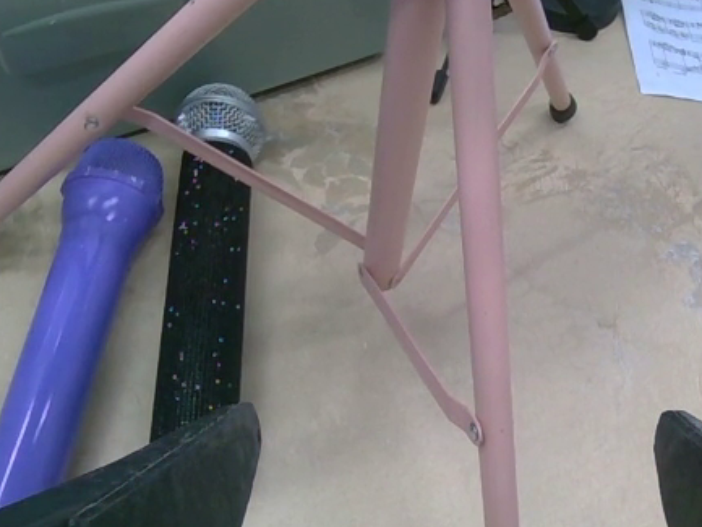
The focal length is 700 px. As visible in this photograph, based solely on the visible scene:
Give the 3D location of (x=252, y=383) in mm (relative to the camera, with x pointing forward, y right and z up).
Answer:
(384, -50, -64)

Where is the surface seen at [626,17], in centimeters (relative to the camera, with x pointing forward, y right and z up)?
(58.4, 23.8, 21.5)

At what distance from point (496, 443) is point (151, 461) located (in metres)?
0.154

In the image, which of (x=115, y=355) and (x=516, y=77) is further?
(x=516, y=77)

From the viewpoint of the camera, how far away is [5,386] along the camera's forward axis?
1.241 feet

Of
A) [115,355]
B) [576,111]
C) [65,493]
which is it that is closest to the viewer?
[65,493]

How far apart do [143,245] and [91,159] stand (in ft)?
0.178

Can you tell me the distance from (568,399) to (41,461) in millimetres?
262

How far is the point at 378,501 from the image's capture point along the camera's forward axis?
0.349 metres

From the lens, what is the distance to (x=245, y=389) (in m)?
0.382

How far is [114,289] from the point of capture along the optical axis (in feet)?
1.264

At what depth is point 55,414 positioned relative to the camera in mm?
341

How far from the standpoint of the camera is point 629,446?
0.369 m

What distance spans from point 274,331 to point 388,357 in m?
0.064

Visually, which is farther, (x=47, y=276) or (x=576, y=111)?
(x=576, y=111)

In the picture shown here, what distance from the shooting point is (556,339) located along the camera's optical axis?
0.405 metres

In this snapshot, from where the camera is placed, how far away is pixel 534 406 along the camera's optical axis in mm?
381

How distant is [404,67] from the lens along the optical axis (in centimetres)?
25.8

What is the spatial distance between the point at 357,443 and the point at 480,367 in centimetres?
15.0

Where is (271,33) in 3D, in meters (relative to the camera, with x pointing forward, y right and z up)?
(0.452, -0.045, 0.140)

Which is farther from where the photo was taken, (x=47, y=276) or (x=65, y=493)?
(x=47, y=276)

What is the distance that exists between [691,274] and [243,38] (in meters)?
0.320

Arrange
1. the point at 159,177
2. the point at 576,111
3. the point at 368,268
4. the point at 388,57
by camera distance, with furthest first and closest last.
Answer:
the point at 576,111, the point at 159,177, the point at 368,268, the point at 388,57
